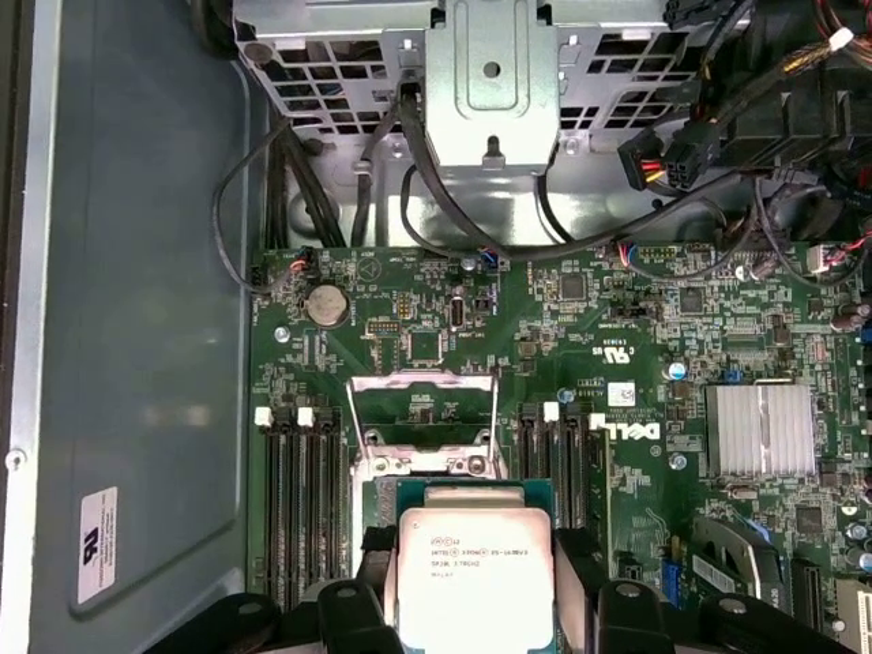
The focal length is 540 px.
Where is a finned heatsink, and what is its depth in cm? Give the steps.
Position in the image: (762, 427)
Edges: (709, 432), (814, 429)
Apparent size = √((814 − 709)² + (432 − 429)²) = 105 px
Actual size ≈ 4.7 cm
Distance from the camera = focal length × actual size ÷ apparent size = 540 × 4.7 ÷ 105 = 24.2 cm
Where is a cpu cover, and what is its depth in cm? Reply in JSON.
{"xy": [418, 408], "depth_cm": 26.7}
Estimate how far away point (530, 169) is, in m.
0.198
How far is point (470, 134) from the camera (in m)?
0.193
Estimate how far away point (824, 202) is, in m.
0.260
